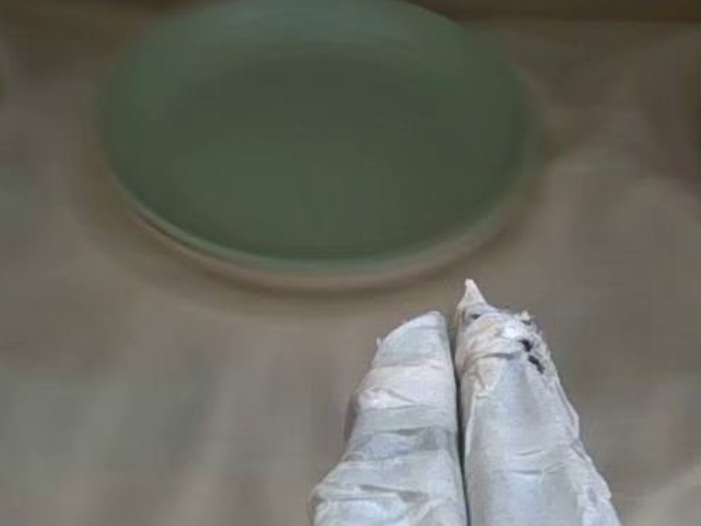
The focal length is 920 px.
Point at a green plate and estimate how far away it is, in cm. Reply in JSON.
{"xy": [313, 113], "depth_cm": 44.2}
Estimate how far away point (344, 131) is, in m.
0.436
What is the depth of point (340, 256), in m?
0.377
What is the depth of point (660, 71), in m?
0.471
